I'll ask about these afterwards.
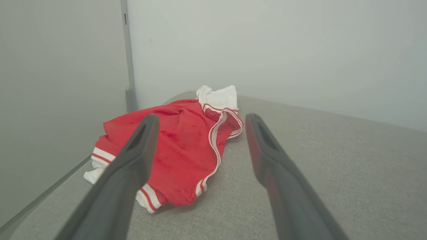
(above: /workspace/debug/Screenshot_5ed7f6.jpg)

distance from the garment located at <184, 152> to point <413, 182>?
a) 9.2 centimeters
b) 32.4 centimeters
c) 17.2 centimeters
b)
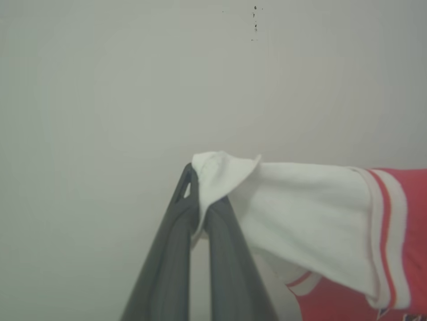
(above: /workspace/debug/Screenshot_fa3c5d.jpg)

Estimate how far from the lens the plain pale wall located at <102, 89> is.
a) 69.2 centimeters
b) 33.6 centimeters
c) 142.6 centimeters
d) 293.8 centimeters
b)
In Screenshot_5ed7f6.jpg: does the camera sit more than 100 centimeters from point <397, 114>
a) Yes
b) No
b)
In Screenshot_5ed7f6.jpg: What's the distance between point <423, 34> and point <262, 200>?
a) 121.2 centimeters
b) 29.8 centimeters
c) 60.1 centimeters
c)
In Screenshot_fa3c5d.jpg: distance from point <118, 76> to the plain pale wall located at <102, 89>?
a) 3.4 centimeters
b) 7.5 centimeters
a)
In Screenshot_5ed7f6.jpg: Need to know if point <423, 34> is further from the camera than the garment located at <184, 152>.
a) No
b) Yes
b)
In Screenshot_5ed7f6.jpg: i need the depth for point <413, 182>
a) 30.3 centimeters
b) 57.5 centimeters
a)
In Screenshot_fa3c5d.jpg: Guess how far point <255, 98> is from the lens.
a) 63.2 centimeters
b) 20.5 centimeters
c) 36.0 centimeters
c)
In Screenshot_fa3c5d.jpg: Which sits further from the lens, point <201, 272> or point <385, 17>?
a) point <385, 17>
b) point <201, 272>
b)
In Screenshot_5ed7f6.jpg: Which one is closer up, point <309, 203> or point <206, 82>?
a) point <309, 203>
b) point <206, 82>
a)
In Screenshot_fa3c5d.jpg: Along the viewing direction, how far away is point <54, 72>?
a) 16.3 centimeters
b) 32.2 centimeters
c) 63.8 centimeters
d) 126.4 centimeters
b)
